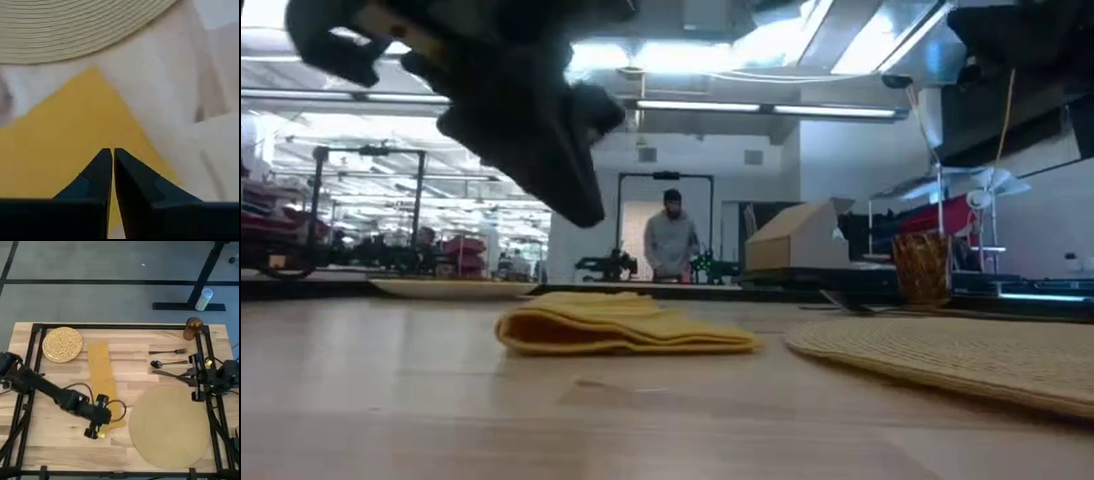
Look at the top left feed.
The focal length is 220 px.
Between the surface at (88,14) and the surface at (222,152), the nearer to the camera turns out to be the surface at (222,152).
How much farther the surface at (65,26) is than the surface at (70,197) from the camera: 149 mm.
The napkin located at (44,146) has a depth from the camera of 178 mm.
The distance separating the surface at (222,152) and the napkin located at (44,146) is roughly 145 mm.
The surface at (65,26) lies at a distance from the surface at (70,197) of about 191 mm.
The direct distance between the surface at (88,14) and the surface at (134,27) works out to 48 mm.
The distance between the lens and the surface at (134,27) is 204 mm.
